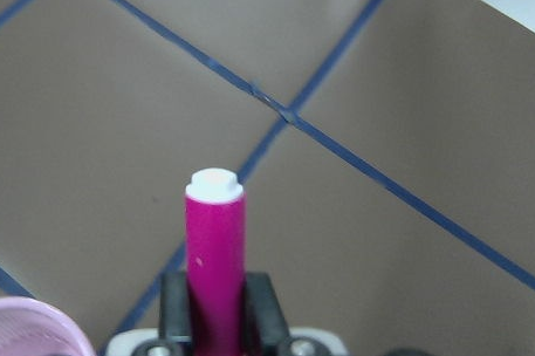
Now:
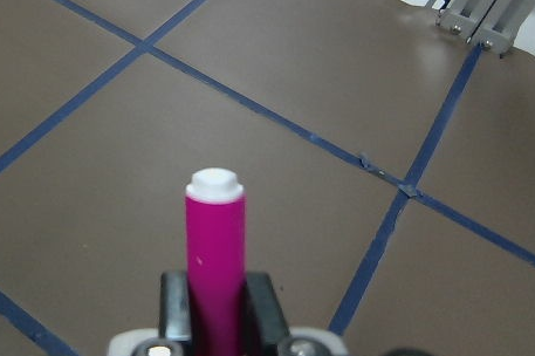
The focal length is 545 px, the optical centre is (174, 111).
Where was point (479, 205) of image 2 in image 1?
[351, 131]
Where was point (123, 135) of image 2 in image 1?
[36, 57]
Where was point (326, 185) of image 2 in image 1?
[214, 109]
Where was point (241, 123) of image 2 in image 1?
[148, 48]
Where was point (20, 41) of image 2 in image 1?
out of view
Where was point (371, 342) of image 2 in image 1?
hidden
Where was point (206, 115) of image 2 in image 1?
[116, 39]
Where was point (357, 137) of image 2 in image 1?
[254, 63]
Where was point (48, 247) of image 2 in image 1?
out of view
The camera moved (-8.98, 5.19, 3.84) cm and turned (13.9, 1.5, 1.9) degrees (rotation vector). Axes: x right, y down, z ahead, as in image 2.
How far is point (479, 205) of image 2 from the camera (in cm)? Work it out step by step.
In image 1: (351, 131)
Lens distortion: small
Without the rotation = (351, 131) rotated by (-13.9, -1.5, -1.9) degrees = (345, 261)
Disparity in x = 345 - 479 = -134 px
Pixels from centre = 345 - 174 = 171 px
Depth = (focal length * move right - pixels from centre * move ahead) / disparity = (545 * (-8.98) - 171 * 3.84) / (-134) = (-4894.1 - 656.64) / (-134) = -5550.74 / (-134) = 41.4 cm
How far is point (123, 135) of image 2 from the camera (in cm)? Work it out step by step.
In image 1: (36, 57)
Lens distortion: small
Without the rotation = (36, 57) rotated by (-13.9, -1.5, -1.9) degrees = (20, 195)
Disparity in x = 20 - 123 = -103 px
Pixels from centre = 20 - 174 = -154 px
Depth = (focal length * move right - pixels from centre * move ahead) / disparity = (545 * (-8.98) - (-154) * 3.84) / (-103) = (-4894.1 - (-591.36)) / (-103) = -4302.74 / (-103) = 41.8 cm
